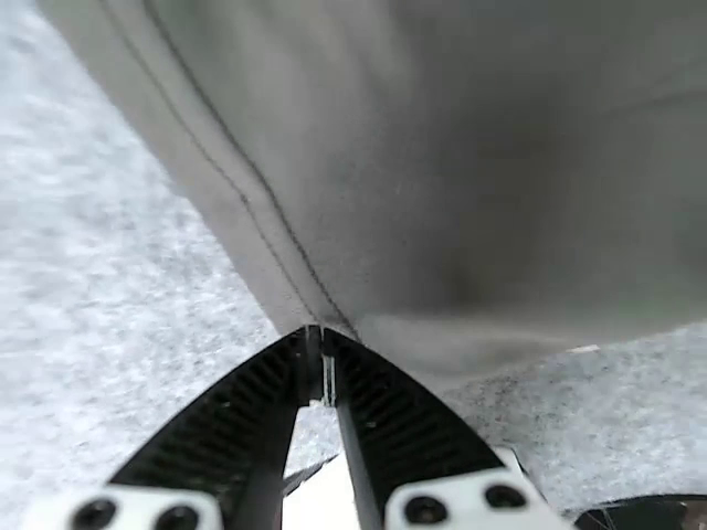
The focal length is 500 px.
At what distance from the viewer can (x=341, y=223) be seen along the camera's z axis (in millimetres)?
128

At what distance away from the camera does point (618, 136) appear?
0.123 meters

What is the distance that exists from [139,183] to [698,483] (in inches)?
10.72

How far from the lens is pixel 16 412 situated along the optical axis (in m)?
0.170

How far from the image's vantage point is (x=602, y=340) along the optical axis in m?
0.152

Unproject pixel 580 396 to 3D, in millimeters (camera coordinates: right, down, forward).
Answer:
(88, 50, 184)

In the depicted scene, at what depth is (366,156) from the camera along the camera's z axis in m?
0.120

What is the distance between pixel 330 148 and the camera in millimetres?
119

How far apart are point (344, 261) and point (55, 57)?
0.259ft

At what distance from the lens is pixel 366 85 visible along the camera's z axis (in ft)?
0.367

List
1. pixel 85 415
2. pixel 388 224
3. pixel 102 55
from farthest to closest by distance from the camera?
pixel 85 415 > pixel 388 224 > pixel 102 55

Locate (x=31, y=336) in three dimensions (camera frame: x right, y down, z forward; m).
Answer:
(-0.091, 0.023, 0.148)

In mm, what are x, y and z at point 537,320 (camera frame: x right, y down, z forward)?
(58, 18, 148)

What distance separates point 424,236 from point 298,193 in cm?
3.5

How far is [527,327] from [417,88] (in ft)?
0.259

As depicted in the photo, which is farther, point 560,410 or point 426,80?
point 560,410

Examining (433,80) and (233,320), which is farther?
(233,320)

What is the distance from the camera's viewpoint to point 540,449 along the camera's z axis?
0.201m

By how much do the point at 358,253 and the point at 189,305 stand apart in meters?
0.052

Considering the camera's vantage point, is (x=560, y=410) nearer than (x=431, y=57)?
No

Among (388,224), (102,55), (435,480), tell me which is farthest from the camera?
(388,224)

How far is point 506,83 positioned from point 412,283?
57 mm

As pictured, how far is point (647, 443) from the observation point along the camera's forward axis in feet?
0.680
